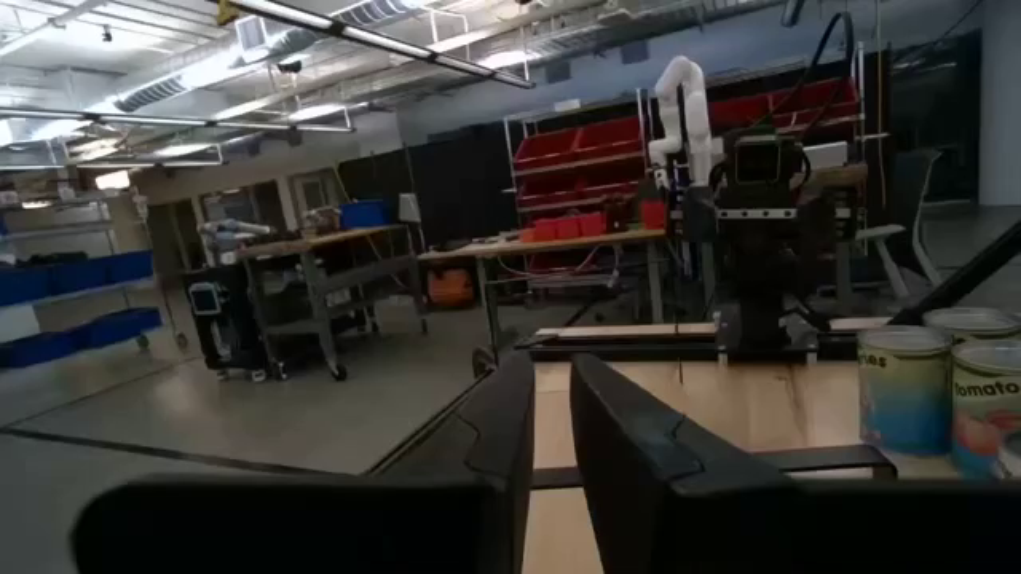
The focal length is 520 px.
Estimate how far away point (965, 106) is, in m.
3.935
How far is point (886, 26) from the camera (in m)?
4.004
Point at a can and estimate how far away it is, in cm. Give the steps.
Position in the image: (902, 351)
Edge pixels: (905, 327), (905, 452)
Size in the image = 452 - 327 = 125 px
Actual size ≈ 10.9 cm
Depth = focal length × actual size / size in the image = 520 × 10.9 / 125 = 45.3 cm
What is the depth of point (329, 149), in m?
5.297
